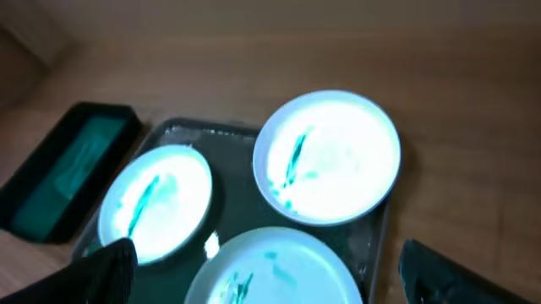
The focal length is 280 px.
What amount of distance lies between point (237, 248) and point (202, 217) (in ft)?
0.234

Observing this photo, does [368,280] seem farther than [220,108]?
No

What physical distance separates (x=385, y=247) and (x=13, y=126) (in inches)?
34.20

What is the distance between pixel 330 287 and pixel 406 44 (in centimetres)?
40.3

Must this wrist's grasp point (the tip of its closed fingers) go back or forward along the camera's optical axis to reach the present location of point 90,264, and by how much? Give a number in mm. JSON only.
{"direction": "back", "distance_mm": 23}

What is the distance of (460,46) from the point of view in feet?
1.395

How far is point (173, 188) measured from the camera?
422mm

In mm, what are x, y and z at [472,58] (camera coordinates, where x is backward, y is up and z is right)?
(-407, 138, 307)

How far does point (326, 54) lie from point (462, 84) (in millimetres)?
220

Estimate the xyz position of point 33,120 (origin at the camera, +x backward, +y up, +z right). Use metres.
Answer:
(-0.665, 0.075, -0.575)

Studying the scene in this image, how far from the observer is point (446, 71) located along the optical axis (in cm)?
40.7

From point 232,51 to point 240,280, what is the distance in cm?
45.8

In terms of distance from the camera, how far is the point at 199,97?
21.05 inches

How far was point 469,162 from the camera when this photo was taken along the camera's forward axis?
326mm

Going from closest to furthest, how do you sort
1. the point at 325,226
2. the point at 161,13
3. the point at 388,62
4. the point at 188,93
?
1. the point at 325,226
2. the point at 388,62
3. the point at 188,93
4. the point at 161,13

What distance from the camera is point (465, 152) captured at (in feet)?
1.097

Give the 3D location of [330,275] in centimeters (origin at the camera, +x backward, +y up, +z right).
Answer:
(-29.0, -13.3, 6.7)

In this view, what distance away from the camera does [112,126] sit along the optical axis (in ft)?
1.818

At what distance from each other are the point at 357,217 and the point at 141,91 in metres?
0.523

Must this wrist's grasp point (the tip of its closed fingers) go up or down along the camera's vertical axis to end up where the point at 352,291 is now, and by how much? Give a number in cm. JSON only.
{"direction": "down", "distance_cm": 10.6}

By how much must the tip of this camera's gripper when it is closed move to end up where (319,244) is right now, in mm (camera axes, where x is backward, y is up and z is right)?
(-207, -68, 56)

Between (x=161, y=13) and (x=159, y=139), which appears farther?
(x=161, y=13)

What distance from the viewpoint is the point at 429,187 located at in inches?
12.72

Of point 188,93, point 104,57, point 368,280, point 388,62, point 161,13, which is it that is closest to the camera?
point 368,280

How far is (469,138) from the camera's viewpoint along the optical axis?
0.343m

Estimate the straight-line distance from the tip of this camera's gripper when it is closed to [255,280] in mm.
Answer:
246

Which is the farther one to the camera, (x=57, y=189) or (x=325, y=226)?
(x=57, y=189)
